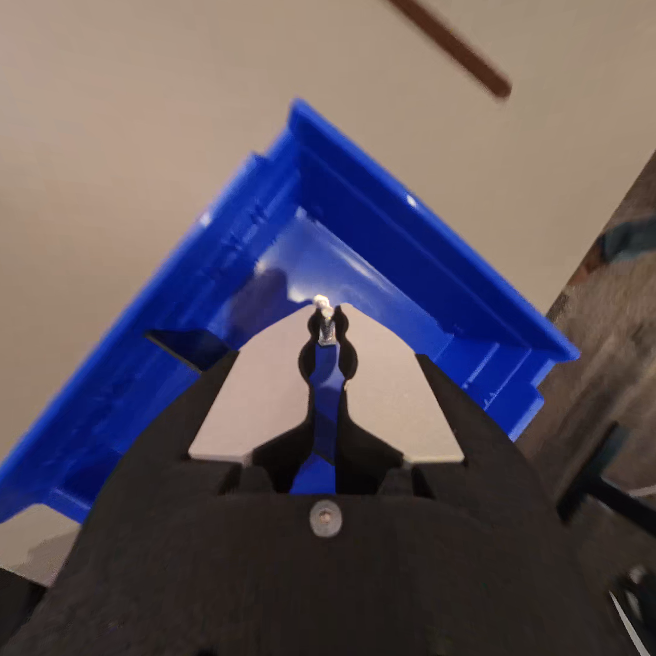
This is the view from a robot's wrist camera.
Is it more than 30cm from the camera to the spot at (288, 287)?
no
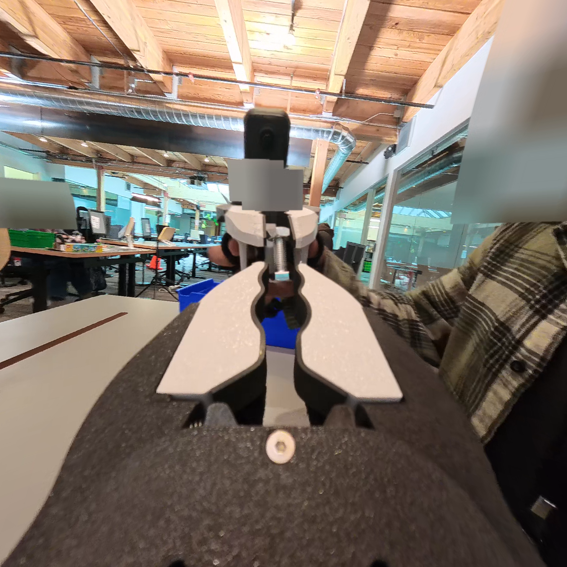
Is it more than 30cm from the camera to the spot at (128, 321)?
yes
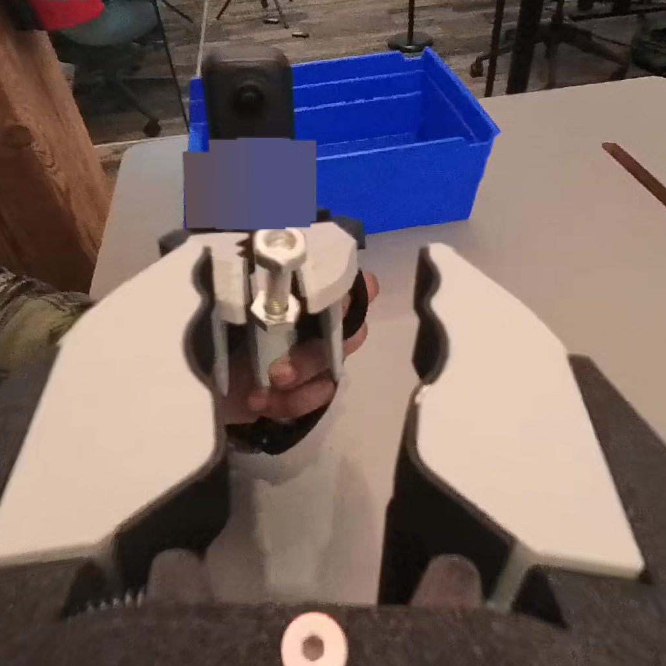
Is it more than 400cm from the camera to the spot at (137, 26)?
no
